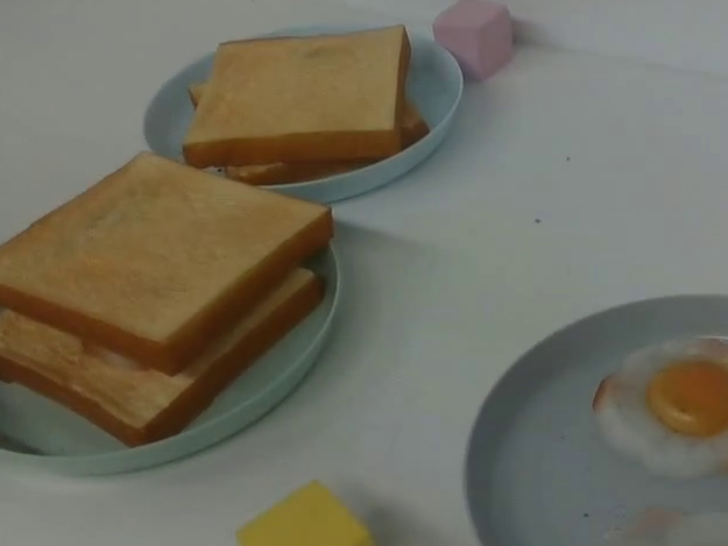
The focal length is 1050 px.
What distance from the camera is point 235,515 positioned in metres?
0.417

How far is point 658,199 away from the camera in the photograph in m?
0.531

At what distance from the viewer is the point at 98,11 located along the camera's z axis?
81.1 cm

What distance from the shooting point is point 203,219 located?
1.650 ft

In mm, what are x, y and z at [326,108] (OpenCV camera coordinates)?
(-20, -88, 578)

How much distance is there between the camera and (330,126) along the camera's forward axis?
1.851ft

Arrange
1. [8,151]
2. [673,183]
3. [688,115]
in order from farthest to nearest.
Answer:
[8,151] → [688,115] → [673,183]

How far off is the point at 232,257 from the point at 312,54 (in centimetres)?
19.7

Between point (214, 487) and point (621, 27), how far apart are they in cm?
37.9

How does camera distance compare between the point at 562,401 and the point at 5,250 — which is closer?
the point at 562,401

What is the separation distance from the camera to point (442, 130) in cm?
58.8

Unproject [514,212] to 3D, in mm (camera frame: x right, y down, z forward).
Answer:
(77, -31, 542)

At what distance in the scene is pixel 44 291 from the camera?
473 mm

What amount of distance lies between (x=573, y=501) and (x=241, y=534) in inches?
4.84

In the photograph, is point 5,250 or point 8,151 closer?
point 5,250

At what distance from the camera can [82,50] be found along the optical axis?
765 mm

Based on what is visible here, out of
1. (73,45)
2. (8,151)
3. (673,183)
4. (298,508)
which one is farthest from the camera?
(73,45)

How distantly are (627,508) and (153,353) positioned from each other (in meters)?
0.201

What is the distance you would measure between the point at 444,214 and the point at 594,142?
100 mm

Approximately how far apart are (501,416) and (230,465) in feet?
0.376

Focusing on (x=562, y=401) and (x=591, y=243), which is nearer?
(x=562, y=401)

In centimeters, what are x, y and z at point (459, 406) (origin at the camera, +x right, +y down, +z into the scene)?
(4.0, 5.7, 44.2)

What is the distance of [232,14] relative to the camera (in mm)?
774
